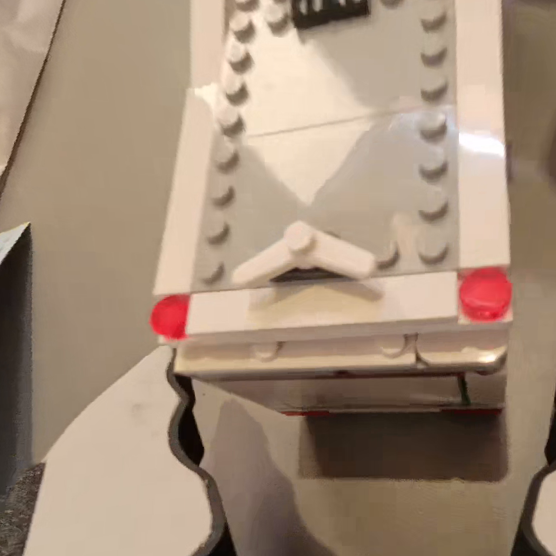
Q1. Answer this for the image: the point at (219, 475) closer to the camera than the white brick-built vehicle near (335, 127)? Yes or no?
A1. no

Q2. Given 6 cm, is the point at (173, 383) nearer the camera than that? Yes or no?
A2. no

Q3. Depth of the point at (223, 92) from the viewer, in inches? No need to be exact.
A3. 4 in

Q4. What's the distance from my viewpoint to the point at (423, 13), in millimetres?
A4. 99 mm

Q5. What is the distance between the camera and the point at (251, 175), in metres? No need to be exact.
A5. 0.10 m

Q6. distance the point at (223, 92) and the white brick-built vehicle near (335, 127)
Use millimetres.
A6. 27 mm

